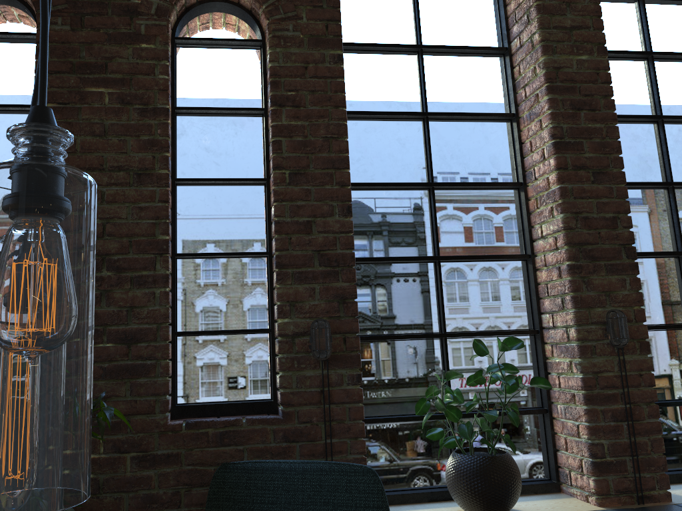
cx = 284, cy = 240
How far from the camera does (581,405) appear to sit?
7.76 ft

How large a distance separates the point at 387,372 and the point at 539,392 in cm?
69

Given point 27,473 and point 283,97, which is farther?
point 283,97

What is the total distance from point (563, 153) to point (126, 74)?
6.08ft

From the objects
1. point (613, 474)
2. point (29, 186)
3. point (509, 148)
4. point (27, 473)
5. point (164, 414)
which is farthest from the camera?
point (509, 148)

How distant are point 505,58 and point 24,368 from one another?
9.76 feet

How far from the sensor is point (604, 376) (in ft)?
7.73

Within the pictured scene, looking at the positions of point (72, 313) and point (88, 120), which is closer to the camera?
point (72, 313)

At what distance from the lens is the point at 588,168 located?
2514 mm

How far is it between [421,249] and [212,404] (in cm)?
115

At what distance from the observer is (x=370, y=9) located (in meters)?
2.85

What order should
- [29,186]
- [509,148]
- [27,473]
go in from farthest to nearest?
[509,148], [29,186], [27,473]

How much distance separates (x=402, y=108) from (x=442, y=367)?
121cm

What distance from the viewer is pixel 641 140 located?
2906 millimetres

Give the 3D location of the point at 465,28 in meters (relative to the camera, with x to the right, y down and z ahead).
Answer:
(0.88, -1.05, 2.89)

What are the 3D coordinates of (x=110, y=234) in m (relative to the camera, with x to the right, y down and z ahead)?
(-0.66, -0.02, 2.21)

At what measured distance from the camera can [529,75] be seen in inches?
106

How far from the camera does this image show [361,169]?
8.84 feet

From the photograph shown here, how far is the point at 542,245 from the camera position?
2.61 metres

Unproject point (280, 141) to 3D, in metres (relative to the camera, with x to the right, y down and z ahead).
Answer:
(-0.02, -0.40, 2.36)

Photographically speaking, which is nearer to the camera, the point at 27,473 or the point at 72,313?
the point at 27,473

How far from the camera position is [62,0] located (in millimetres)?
2349

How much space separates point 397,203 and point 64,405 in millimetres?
2427
